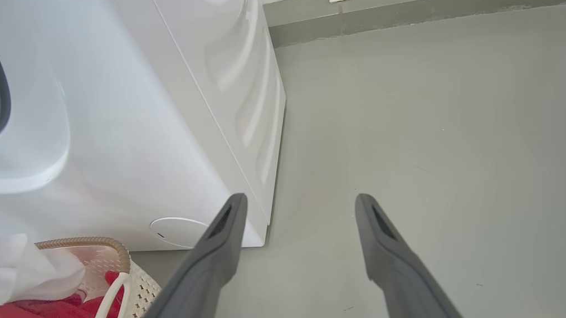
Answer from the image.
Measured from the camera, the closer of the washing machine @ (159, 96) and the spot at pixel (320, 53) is the washing machine @ (159, 96).
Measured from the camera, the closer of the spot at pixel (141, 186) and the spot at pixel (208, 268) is the spot at pixel (208, 268).
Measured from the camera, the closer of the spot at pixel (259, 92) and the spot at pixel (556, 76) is the spot at pixel (259, 92).
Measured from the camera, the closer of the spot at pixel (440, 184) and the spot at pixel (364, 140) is the spot at pixel (440, 184).
